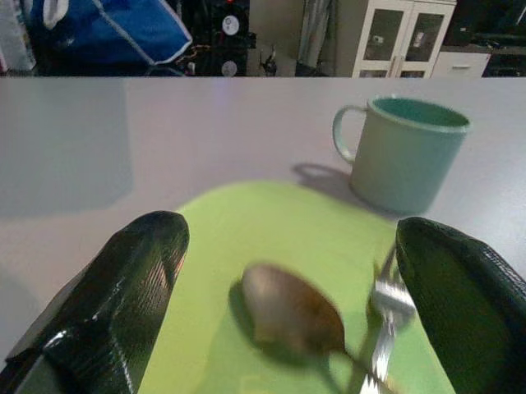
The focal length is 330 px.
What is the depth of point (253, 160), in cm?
35.1
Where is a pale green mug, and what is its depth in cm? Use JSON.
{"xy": [412, 139], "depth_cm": 25.5}
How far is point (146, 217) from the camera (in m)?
0.088
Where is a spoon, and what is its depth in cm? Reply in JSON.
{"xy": [292, 316], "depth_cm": 17.2}
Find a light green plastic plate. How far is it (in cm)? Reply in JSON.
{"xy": [291, 226], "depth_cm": 24.5}
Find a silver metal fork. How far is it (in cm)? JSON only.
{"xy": [391, 301], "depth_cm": 19.1}
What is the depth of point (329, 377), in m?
0.152
